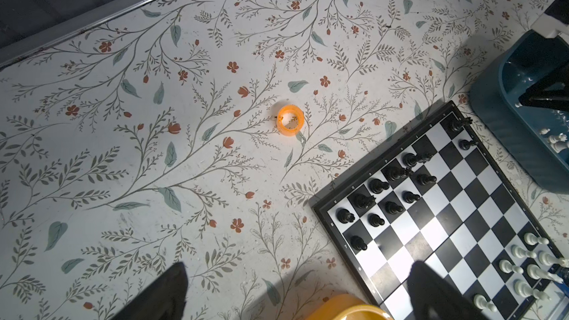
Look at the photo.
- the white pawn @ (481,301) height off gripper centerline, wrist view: 225 mm down
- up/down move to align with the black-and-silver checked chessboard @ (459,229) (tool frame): 160 mm down
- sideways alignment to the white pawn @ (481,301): 251 mm right
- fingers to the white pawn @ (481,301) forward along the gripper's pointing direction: 120 mm
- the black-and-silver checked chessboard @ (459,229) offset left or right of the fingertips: 236 mm right
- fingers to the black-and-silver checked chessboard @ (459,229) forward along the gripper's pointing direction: 176 mm
